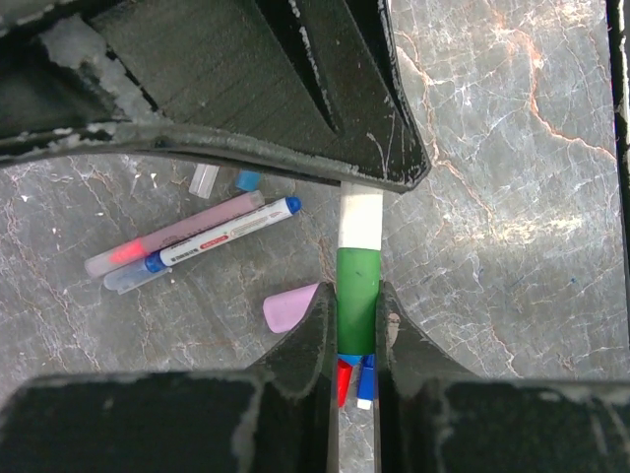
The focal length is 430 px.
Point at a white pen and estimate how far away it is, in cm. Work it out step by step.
Location: (153, 266)
Edge pixels: (106, 287), (298, 199)
Size in pixels = √((298 − 106)² + (287 − 199)²) = 211 px
True size ≈ 13.6 cm
Distance from the camera = focal length × true size / size in pixels = 430 × 13.6 / 211 = 27.7 cm
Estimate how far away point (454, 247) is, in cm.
27.1
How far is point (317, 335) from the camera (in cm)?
9.6
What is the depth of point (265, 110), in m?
0.089
